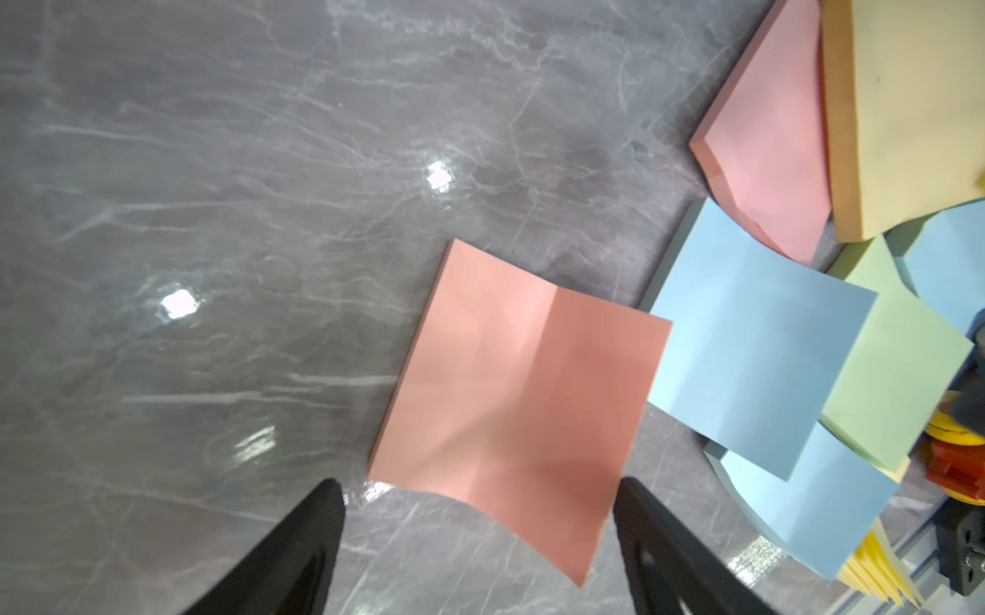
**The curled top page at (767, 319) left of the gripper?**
No.

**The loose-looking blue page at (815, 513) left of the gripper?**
No.

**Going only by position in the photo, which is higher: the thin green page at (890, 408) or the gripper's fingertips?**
The thin green page at (890, 408).

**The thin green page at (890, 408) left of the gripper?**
No.

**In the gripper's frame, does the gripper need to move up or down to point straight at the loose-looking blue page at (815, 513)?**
Down.

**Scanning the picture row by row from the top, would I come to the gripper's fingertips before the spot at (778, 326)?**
No.

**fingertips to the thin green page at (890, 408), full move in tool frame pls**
Right by 19.6 cm, down by 2.9 cm, forward by 6.3 cm.

